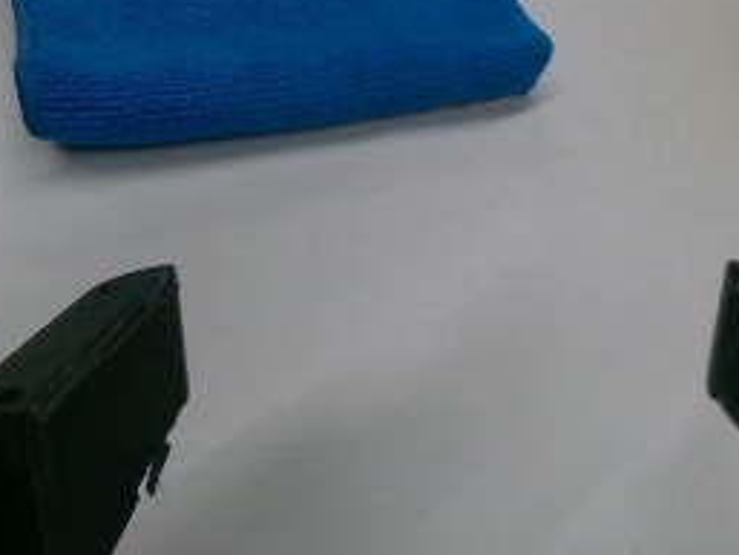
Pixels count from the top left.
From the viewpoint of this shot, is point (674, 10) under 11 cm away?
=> Nope
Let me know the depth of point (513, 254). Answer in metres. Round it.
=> The depth is 0.17 m.
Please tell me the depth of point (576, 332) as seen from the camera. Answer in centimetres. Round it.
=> Somewhere near 16 cm.
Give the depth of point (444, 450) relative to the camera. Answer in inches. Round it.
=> 5 in.
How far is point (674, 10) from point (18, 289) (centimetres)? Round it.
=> Somewhere around 25 cm.
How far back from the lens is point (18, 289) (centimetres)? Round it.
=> Roughly 15 cm.
